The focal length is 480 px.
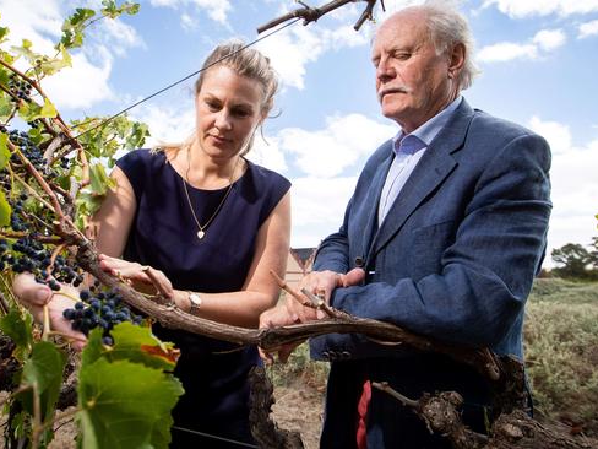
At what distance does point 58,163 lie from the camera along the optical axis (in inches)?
74.5

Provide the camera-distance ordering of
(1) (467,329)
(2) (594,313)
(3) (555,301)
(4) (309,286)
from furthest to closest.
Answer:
(3) (555,301), (2) (594,313), (4) (309,286), (1) (467,329)

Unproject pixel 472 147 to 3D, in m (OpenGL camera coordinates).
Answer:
(0.60, 0.26, -1.68)

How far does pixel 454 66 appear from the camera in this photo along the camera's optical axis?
6.81 ft

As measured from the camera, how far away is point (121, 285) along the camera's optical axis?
1.02 metres

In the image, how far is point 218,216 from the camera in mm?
2325

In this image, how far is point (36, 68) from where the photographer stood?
1.82m

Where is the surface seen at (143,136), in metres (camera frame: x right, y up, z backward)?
(-1.29, 0.73, -3.99)

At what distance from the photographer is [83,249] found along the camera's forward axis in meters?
1.04

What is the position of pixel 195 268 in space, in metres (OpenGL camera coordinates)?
(-0.48, -0.20, -2.20)

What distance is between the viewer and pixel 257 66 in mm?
2253

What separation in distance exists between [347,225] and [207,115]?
2.68 feet

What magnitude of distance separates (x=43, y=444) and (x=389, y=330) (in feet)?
3.48

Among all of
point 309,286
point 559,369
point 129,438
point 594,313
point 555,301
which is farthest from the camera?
point 555,301

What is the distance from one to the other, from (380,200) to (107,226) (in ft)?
3.85

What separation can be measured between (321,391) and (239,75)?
601cm

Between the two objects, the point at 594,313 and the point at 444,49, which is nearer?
the point at 444,49

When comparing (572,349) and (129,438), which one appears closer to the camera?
(129,438)

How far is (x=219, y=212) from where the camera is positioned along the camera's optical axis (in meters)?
2.34

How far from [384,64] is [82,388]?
1759 mm

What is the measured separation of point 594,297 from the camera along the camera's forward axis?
45.5 ft

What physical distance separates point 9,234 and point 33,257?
2.8 inches

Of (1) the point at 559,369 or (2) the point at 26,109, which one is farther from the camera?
(1) the point at 559,369
